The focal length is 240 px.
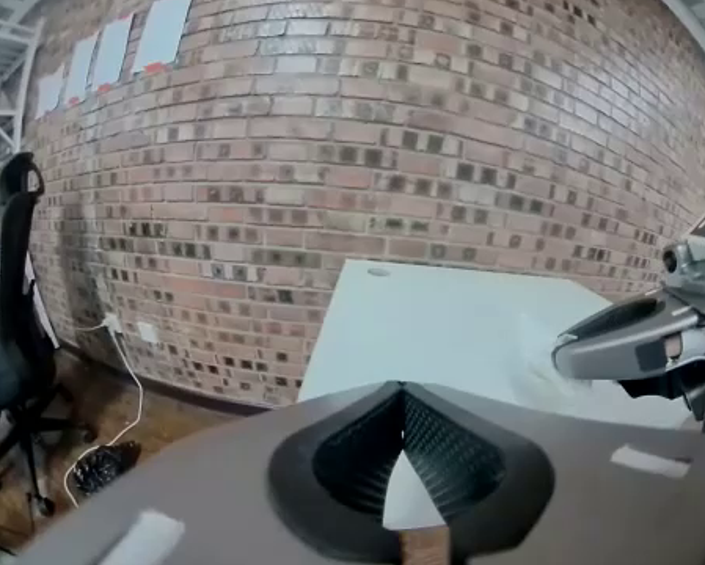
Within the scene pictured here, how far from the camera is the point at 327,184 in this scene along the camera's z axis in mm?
616

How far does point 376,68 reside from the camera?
0.485m

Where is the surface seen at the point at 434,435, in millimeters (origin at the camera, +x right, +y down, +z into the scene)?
(29, 59, 79)

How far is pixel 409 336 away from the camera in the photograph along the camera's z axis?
34.6 centimetres

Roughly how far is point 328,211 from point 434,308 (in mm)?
394

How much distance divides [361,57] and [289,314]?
2.580 feet

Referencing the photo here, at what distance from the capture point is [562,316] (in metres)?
0.399

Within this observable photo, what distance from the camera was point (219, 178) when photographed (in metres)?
0.631

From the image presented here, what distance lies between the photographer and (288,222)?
26.15 inches

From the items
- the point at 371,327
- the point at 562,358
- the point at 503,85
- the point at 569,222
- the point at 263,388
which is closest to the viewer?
the point at 562,358

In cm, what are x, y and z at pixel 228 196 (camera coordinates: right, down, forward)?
(-37.0, -24.3, 65.0)

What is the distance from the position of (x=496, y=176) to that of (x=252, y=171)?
70.1 centimetres

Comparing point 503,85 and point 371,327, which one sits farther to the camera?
point 503,85

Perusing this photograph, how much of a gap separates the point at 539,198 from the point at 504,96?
33.1 centimetres

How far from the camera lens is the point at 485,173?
0.559 meters

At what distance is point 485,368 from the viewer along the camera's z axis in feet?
0.905

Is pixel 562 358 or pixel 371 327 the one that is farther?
pixel 371 327

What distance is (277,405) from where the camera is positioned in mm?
949

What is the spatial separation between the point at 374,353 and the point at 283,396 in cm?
78.2

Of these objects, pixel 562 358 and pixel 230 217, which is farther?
pixel 230 217

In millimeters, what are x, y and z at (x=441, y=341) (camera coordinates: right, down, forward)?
(132, 91, 335)

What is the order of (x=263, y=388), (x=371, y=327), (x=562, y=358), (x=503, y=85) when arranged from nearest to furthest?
(x=562, y=358) → (x=371, y=327) → (x=503, y=85) → (x=263, y=388)

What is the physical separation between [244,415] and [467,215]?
118.9 centimetres
